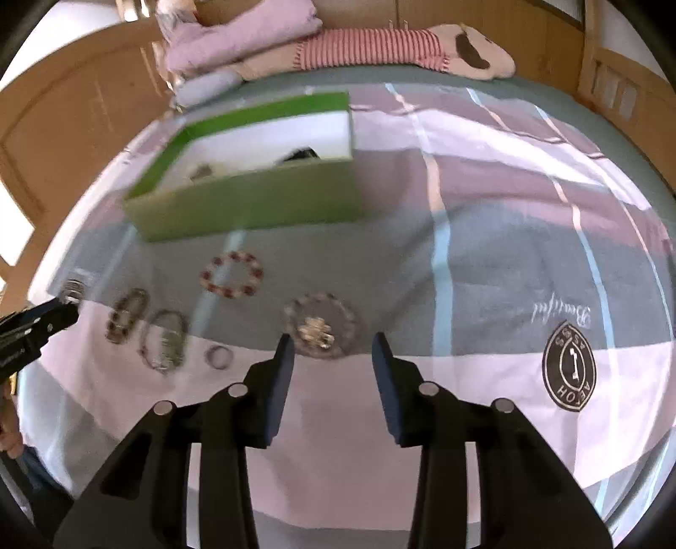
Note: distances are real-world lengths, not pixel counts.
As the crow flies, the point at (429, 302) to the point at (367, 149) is 233 mm.
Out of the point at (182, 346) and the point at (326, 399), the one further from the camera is the point at (182, 346).
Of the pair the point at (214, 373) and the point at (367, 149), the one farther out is the point at (367, 149).
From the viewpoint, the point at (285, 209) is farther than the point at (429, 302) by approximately 45 mm.
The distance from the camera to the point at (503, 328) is 171 mm.
